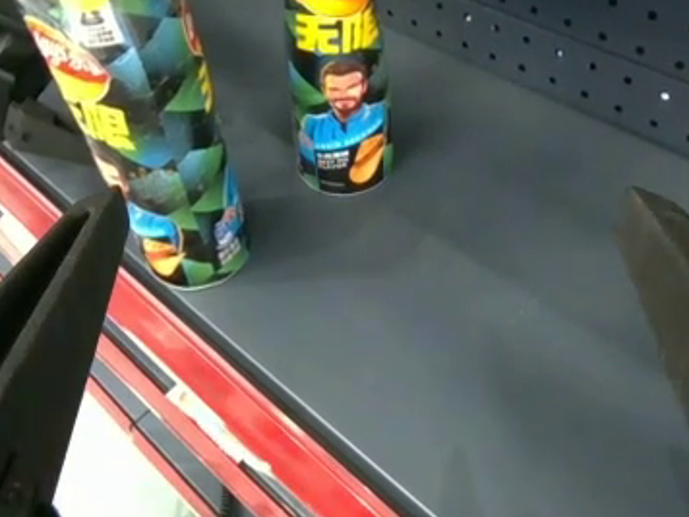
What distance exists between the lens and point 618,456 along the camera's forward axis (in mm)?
303

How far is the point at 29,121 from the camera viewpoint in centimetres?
37.4

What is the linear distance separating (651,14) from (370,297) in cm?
23.3

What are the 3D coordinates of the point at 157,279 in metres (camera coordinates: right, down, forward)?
(-0.112, 0.013, 0.378)

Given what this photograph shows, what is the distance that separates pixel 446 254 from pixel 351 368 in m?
0.091

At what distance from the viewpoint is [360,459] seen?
308 millimetres

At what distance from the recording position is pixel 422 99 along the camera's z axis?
458 mm

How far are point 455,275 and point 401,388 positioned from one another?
0.076 m

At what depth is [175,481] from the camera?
114.2 centimetres

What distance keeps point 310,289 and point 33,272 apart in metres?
0.277

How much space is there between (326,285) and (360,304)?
0.080 feet

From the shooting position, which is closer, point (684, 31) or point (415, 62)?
point (684, 31)

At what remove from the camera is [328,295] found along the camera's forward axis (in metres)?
0.364

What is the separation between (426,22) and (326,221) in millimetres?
195

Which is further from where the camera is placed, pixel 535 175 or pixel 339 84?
pixel 535 175

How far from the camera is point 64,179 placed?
436 mm

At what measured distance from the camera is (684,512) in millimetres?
288

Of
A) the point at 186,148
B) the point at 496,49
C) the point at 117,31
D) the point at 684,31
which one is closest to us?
the point at 117,31

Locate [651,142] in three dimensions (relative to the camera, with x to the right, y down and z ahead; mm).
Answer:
(201, -76, 424)

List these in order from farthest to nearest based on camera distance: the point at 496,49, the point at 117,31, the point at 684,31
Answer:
the point at 496,49 → the point at 684,31 → the point at 117,31

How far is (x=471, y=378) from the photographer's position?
1.081 ft

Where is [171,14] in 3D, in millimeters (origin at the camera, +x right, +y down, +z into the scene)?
(-67, -94, 238)

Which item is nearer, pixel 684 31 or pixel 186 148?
pixel 186 148
